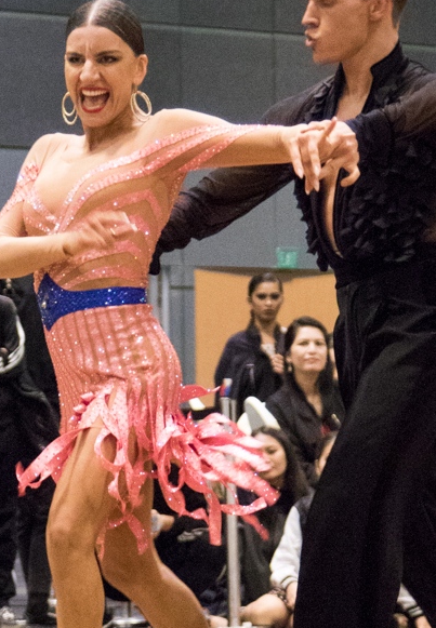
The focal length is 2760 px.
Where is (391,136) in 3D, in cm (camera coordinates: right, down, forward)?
(36, -37, 582)

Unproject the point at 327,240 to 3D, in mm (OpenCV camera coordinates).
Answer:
(242, -163, 6122)

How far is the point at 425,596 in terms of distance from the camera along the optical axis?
615cm

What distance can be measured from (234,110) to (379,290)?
1897cm

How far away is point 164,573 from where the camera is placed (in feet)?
20.1

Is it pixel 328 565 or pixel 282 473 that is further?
pixel 282 473

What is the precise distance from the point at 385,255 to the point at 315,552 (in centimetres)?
68

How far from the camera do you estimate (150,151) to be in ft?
19.9

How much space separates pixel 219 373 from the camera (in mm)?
15888

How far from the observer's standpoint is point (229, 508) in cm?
655

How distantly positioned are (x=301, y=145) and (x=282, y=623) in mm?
7742

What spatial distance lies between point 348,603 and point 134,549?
0.59 metres

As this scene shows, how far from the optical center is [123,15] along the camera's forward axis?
625 centimetres

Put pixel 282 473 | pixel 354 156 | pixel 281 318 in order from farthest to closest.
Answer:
1. pixel 281 318
2. pixel 282 473
3. pixel 354 156

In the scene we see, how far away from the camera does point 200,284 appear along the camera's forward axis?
17337 mm

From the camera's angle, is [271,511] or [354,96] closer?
[354,96]

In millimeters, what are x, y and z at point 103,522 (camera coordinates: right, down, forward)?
(-245, 445, 5880)

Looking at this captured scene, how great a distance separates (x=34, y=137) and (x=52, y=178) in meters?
17.6

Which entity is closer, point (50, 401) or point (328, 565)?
point (328, 565)

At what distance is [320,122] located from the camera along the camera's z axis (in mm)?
5703

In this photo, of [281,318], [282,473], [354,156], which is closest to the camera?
[354,156]

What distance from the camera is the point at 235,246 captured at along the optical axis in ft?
81.2

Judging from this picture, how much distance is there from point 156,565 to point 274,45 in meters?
19.2
